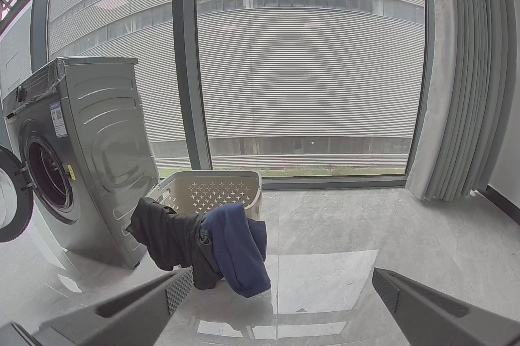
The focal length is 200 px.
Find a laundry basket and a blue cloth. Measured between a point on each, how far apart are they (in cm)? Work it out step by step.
Laundry basket: pixel (197, 191), depth: about 78.1 cm
Blue cloth: pixel (237, 237), depth: about 50.7 cm
Difference across the image: about 24.3 cm
Depth difference = 78.1 - 50.7 = 27.4 cm
Total distance = sqrt(difference across the image^2 + depth difference^2) = sqrt(24.3^2 + 27.4^2) = 36.6 cm
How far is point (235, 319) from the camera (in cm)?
54.0
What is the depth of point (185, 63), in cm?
89.5
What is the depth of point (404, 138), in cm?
123.5
